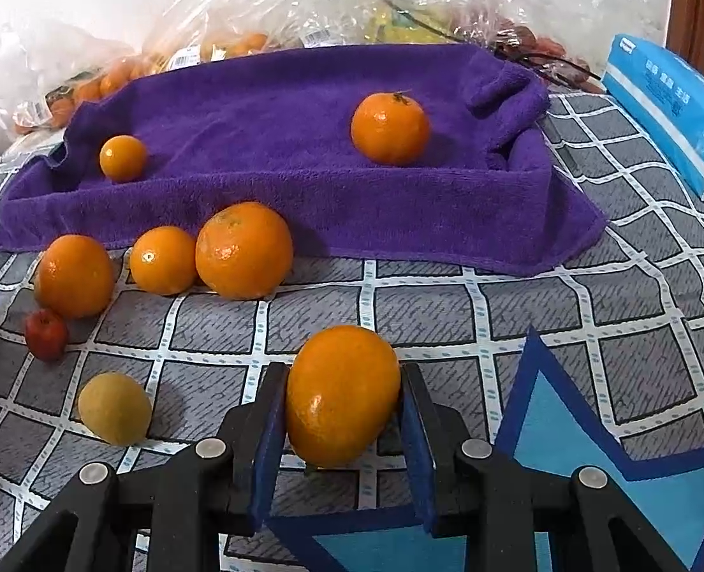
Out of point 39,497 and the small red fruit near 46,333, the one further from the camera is the small red fruit near 46,333.
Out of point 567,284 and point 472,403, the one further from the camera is point 567,284.
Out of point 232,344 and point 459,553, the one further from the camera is point 232,344.
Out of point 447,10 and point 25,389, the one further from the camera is point 447,10.
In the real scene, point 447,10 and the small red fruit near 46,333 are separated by 38.8 cm, point to point.
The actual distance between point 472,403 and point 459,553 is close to 5.1 cm.
